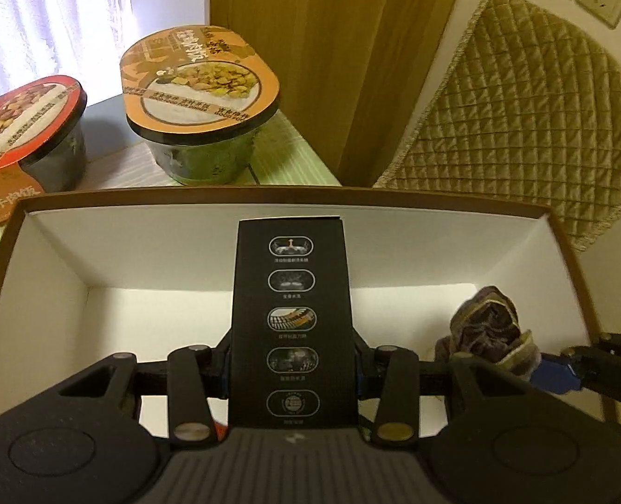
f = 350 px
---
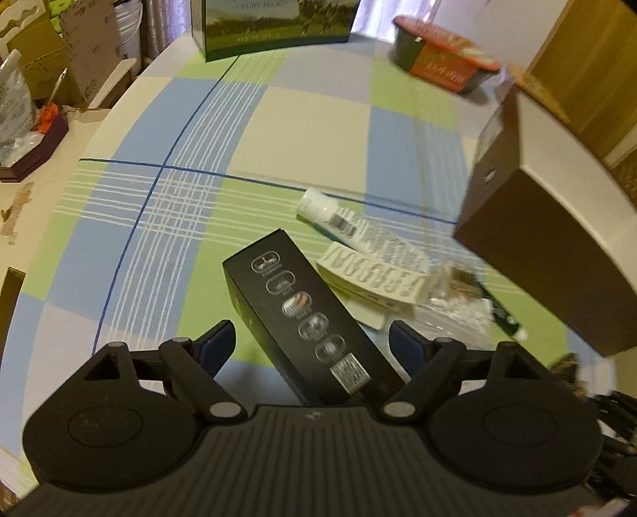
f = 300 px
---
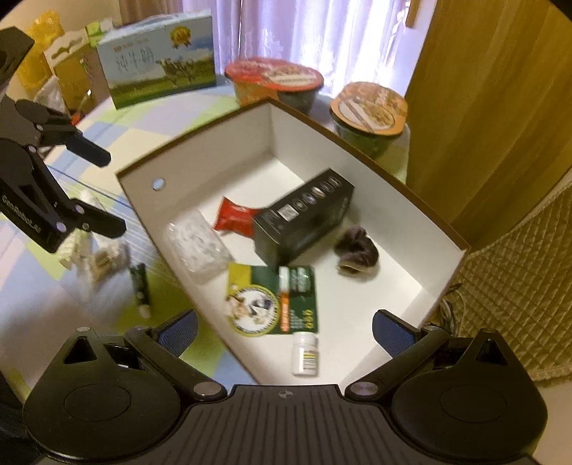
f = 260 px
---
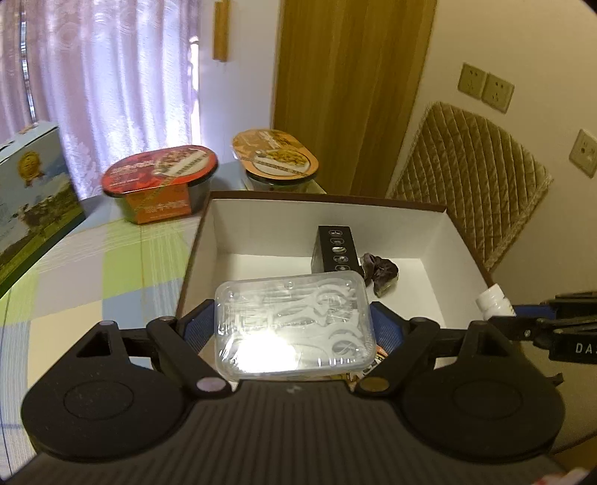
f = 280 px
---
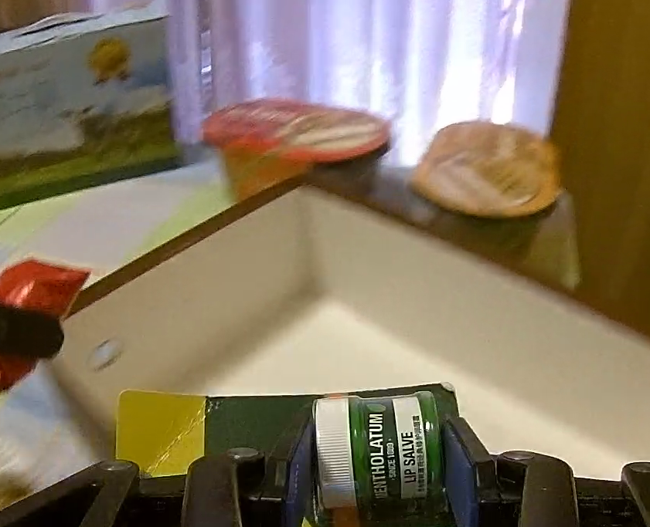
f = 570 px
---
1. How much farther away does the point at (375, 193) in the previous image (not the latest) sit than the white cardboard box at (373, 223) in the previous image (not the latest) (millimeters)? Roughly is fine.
~606 mm
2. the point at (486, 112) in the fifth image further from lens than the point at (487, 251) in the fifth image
yes
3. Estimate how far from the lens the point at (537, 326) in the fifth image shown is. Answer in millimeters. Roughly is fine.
~349 mm
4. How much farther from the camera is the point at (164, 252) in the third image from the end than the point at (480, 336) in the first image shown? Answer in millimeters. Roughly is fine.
202 mm
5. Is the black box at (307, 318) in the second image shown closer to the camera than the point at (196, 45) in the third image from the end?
yes
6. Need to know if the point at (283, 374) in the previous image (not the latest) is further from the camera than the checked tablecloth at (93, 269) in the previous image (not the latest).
no
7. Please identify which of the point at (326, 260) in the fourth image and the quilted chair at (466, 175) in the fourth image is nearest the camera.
the point at (326, 260) in the fourth image
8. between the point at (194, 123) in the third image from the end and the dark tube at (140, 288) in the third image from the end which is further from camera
the point at (194, 123) in the third image from the end
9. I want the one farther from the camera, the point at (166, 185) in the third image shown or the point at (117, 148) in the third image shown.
the point at (117, 148) in the third image shown
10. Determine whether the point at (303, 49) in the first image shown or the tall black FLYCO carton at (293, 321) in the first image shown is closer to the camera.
the tall black FLYCO carton at (293, 321) in the first image shown
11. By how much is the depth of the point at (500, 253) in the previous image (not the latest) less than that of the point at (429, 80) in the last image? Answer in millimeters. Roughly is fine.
826 mm
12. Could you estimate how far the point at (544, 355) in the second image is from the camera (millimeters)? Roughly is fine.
~247 mm
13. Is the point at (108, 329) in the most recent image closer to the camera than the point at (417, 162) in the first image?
yes
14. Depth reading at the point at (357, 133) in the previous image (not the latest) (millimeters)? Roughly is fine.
~739 mm
